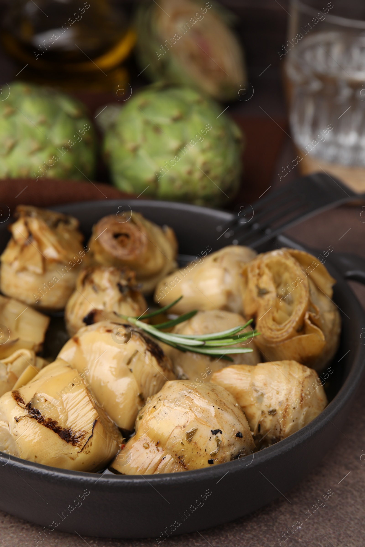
How far is the rosemary sprig at pixel x=196, y=340 from me, looking through this camera? No need to be exact. 34 cm
what depth is the whole green artichoke at pixel x=174, y=147 at
No need to be exact. 44 cm
Distance of the metal fork at pixel x=285, y=209 from the lens? No need to be exact. 43 cm
Tell me how far it is between the rosemary sprig at pixel x=196, y=340 and the charred artichoke piece at pixel x=185, y=431. No need to be exact. 5 cm
